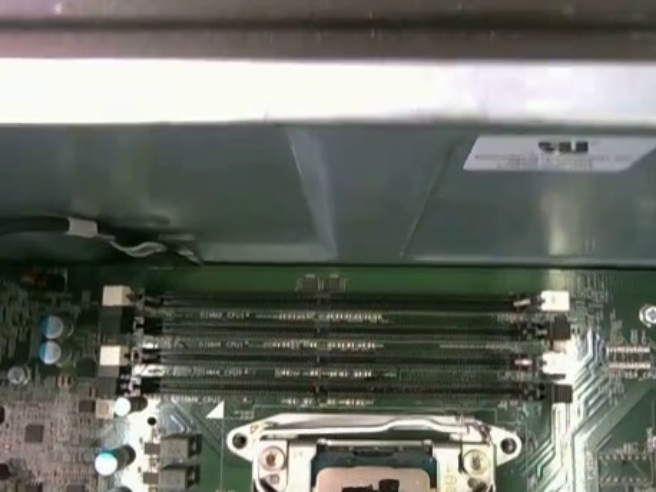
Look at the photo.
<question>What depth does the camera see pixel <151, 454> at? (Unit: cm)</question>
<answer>19.6 centimetres from the camera.</answer>
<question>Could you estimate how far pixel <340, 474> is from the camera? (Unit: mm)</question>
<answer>Roughly 185 millimetres from the viewpoint.</answer>
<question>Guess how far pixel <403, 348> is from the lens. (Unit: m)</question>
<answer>It's 0.199 metres away.</answer>
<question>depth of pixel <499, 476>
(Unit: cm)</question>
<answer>That's 19.1 centimetres.</answer>
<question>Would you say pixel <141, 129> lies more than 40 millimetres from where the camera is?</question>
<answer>Yes</answer>
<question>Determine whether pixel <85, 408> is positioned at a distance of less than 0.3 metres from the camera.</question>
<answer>Yes</answer>
